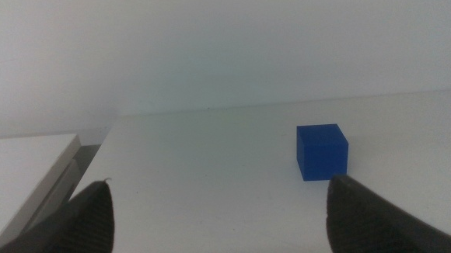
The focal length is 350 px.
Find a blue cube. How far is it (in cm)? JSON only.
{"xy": [323, 151], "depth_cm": 39.8}
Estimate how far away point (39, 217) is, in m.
0.47
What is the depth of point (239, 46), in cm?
59.2
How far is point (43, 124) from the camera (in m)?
0.67
